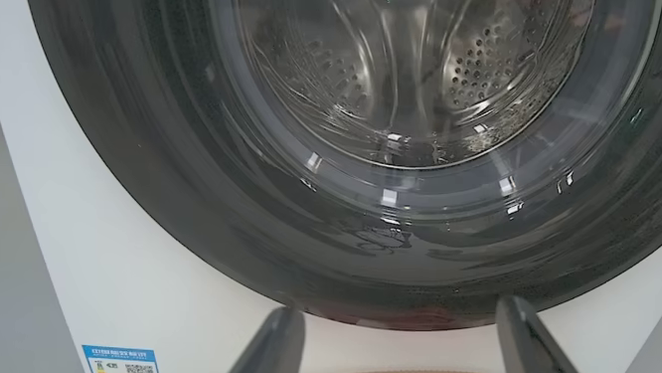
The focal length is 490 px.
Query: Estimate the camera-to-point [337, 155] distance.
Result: 0.38 m
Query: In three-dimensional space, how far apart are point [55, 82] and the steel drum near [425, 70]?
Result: 0.24 m
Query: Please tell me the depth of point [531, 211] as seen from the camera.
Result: 0.36 m
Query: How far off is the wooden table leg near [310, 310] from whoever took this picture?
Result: No wooden table leg in this image
